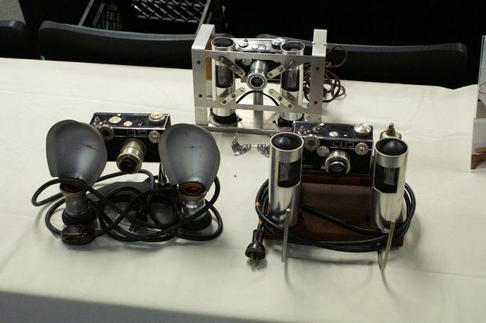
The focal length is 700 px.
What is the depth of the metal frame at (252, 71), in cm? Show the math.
Edges: (192, 79), (323, 79)
True size ≈ 27.3 cm
Apparent size = 323 - 192 = 131 px
Distance = focal length × true size / apparent size = 700 × 27.3 / 131 = 145.9 cm
